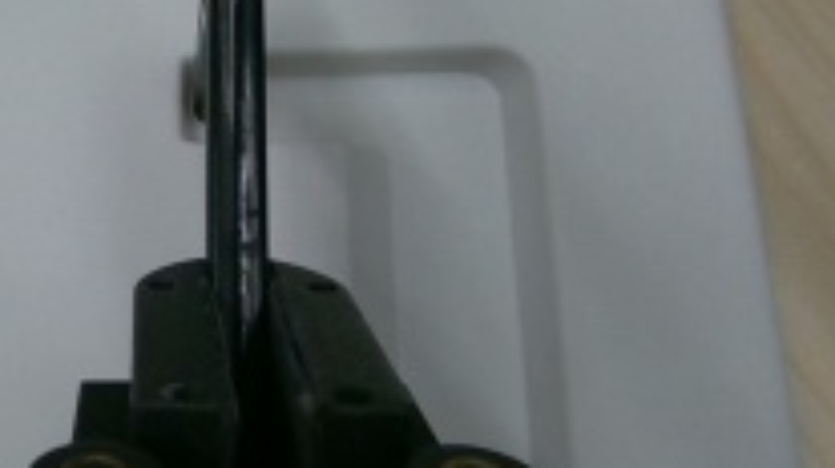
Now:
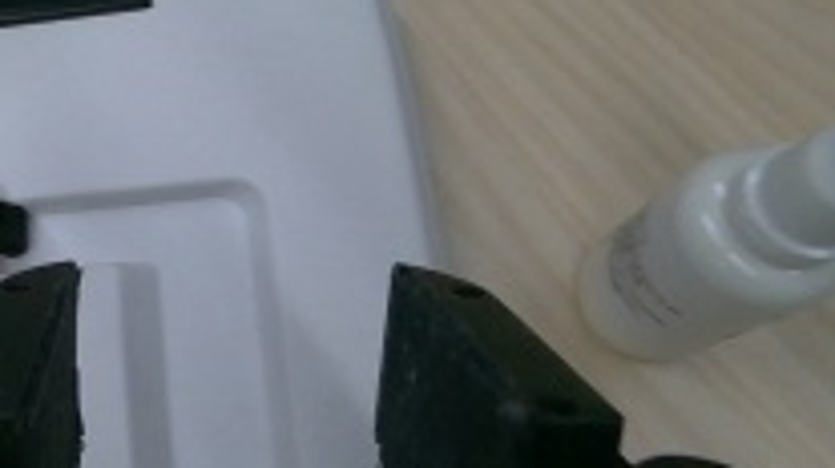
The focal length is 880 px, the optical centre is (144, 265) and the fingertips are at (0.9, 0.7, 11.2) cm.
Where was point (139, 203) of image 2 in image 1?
[369, 72]
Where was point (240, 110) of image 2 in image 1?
out of view
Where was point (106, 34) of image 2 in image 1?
out of view
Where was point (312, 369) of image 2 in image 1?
[586, 288]
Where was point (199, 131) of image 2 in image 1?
out of view
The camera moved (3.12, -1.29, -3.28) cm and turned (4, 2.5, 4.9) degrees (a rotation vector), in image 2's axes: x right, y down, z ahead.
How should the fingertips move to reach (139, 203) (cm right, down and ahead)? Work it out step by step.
In image 1: (369, 72)
Lens distortion: small
Corrected for the turn = (369, 72) rotated by (-4, -2.5, -4.9) degrees = (312, 121)
Shift in x = 312 - 139 = 173 px
Pixels from centre = 312 - 144 = 168 px
Depth = (focal length * move right - pixels from centre * move ahead) / shift = (880 * 3.12 - 168 * (-3.28)) / 173 = (2745.6 - (-551.04)) / 173 = 3296.64 / 173 = 19.1 cm
Right of the camera = (x - centre x) * depth / focal length = (139 - 144) * 19.1 / 880 = -0.1 cm
Down from the camera = (y - centre y) * depth / focal length = (203 - 265) * 19.1 / 880 = -1.3 cm
Offset = (right, down, depth) - fingertips = (-0.1, -1.3, 19.1) - (0.9, 0.7, 11.2) = (-1.0, -2.0, 7.9) cm
Would closing now pinch that exact spot? no
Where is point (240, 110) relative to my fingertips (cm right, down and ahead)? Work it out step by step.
In image 1: out of view, so can't triangulate
Depth ≈ 19.1 cm
Right of the camera = (x - centre x) * depth / focal length = (240 - 144) * 19.1 / 880 = 2.1 cm
Down from the camera = (y - centre y) * depth / focal length = (110 - 265) * 19.1 / 880 = -3.4 cm
Offset = (right, down, depth) - fingertips = (2.1, -3.4, 19.1) - (0.9, 0.7, 11.2) = (1.2, -4.1, 7.9) cm
Would closing now pinch that exact spot? no
